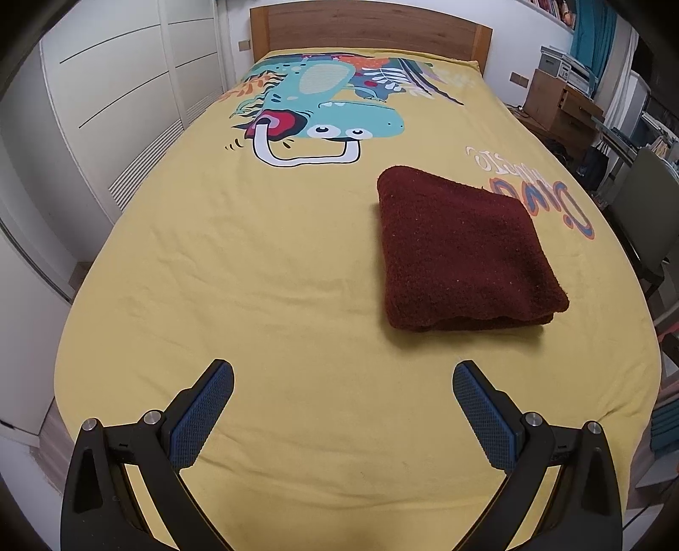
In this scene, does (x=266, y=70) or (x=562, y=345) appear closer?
(x=562, y=345)

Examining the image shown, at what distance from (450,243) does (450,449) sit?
0.797 feet

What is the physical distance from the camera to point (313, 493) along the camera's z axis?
0.212m

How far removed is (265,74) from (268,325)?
126.5cm

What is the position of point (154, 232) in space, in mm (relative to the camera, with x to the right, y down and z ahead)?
(-360, -101, 400)

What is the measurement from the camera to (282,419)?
255 millimetres

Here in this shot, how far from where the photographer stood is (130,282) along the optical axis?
0.344 metres

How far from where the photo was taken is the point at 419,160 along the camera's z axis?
0.506 m

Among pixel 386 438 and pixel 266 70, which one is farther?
pixel 266 70

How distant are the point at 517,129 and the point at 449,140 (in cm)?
54.0

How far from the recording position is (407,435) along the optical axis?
24.6cm

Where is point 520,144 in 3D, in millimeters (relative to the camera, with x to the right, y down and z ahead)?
(625, -495, 661)

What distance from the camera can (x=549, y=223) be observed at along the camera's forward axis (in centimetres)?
42.1

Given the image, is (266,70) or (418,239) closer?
(418,239)

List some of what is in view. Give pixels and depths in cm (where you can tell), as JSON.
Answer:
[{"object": "yellow bedspread", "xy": [263, 276], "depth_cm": 34.8}, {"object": "wooden headboard", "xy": [369, 25]}, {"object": "dark red fuzzy garment", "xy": [462, 250], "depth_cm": 29.3}]

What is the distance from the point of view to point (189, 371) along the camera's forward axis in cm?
27.7

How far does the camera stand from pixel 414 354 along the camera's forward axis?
29.5cm

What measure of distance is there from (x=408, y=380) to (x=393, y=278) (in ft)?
0.388
